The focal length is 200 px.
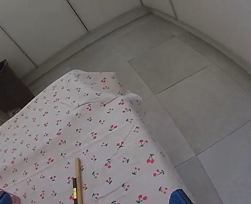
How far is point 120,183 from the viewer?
297 mm

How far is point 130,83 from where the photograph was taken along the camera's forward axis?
869 millimetres

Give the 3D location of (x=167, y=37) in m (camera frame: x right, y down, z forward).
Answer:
(0.234, -0.349, 1.004)

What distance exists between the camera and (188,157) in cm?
55.6

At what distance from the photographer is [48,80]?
1.190 m

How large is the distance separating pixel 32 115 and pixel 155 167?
1.271ft

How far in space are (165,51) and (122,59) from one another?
226 mm

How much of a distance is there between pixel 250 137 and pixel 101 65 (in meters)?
0.808

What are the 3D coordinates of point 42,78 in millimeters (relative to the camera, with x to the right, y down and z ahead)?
(-548, -172, 1241)

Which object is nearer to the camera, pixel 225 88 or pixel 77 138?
pixel 77 138

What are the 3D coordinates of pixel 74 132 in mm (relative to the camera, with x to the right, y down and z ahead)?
(-109, 65, 407)

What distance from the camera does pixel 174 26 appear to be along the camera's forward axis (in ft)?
3.468

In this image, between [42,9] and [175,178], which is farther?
[42,9]

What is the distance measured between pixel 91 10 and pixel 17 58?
55.5 centimetres

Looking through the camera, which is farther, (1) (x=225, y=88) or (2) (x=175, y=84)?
(2) (x=175, y=84)

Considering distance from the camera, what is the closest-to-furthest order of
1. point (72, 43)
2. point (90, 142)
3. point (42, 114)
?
1. point (90, 142)
2. point (42, 114)
3. point (72, 43)

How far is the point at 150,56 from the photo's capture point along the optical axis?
94.8 cm

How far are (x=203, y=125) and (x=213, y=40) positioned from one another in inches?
15.87

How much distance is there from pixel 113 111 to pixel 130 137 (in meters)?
0.084

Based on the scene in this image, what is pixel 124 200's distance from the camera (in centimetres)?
27.4

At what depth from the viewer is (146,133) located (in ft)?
1.153

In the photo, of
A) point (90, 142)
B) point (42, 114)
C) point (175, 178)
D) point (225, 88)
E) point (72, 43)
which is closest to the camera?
point (175, 178)

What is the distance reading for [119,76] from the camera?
93.0 cm
